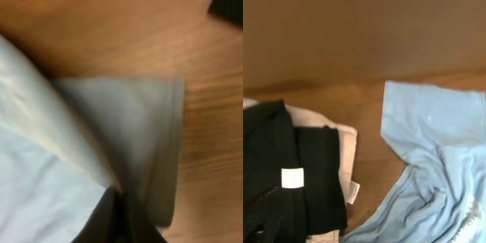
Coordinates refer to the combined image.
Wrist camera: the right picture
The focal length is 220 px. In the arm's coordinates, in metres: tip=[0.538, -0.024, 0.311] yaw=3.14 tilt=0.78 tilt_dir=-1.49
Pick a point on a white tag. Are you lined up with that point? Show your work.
White tag: pixel (292, 178)
Going straight down, the gripper lands at: (401, 196)
Offset right in the image ≈ -0.150 m
Offset up in the image ≈ 0.023 m
Image right, in the arm's axes = (cos(yaw), sin(yaw)) = (cos(3.14), sin(3.14)) = (-1.000, 0.002)
Image up, in the arm's axes = (-sin(yaw), cos(yaw)) = (-0.002, -1.000)
Move = offset right * image right + offset up * image up = -0.150 * (-1.000, 0.002) + 0.023 * (-0.002, -1.000) = (0.150, -0.023) m
Goal = tip + move = (0.538, -0.024) + (0.150, -0.023) = (0.688, -0.047) m
Length of the move = sqrt(0.150^2 + (-0.023)^2) = 0.152 m
Lined up (within 0.02 m)? 0.152 >= 0.02, so no
